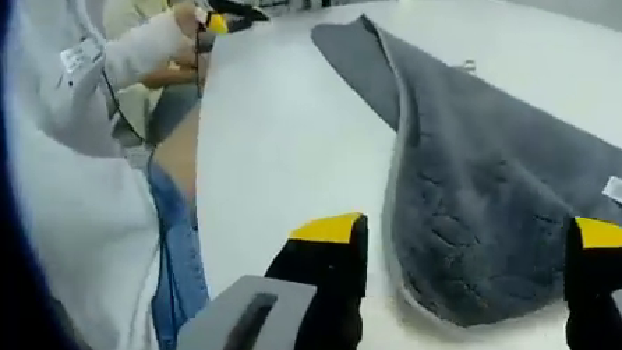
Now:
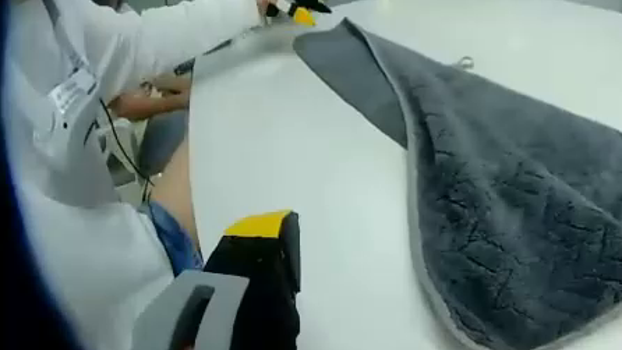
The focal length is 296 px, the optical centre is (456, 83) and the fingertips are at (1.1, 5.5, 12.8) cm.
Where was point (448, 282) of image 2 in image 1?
[407, 249]
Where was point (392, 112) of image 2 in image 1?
[390, 99]
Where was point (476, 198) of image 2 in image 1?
[448, 179]
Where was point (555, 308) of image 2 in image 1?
[503, 291]
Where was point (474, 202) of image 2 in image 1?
[446, 182]
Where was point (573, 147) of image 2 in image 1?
[554, 149]
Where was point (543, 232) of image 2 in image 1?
[505, 217]
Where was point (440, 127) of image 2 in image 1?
[429, 115]
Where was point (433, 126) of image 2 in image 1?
[423, 114]
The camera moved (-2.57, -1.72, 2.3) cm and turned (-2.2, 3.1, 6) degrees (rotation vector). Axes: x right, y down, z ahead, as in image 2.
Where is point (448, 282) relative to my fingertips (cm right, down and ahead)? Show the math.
Match in image 1: (407, 249)
Lens distortion: too large to triangulate
Depth by eye ≈ 15.7 cm
Right of the camera ≈ -0.5 cm
Down from the camera ≈ 12.6 cm
From the fingertips = (right, down, depth) - fingertips = (-0.5, 12.6, 15.7) - (1.1, 5.5, 12.8) = (-1.6, 7.1, 2.9) cm
Would closing now pinch that exact spot? no
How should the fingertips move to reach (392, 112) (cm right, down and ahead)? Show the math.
Match in image 1: (390, 99)
Lens distortion: small
Corrected for the turn = (390, 99) rotated by (2.2, -3.1, -6) degrees = (375, 96)
Disparity in x = 375 - 392 = -17 px
Pixels from centre = 375 - 456 = -81 px
Depth = (focal length · move right - pixels from centre · move ahead) / disparity = (296 · (-2.57) - (-81) · 2.3) / (-17) = (-760.72 - (-186.3)) / (-17) = -574.42 / (-17) = 33.8 cm
Right of the camera = (x - centre x) · depth / focal length = (392 - 456) · 33.8 / 296 = -7.3 cm
Down from the camera = (y - centre y) · depth / focal length = (112 - 83) · 33.8 / 296 = 3.3 cm
From the fingertips = (right, down, depth) - fingertips = (-7.3, 3.3, 33.8) - (1.1, 5.5, 12.8) = (-8.4, -2.2, 21.0) cm
Would closing now pinch that exact spot? no
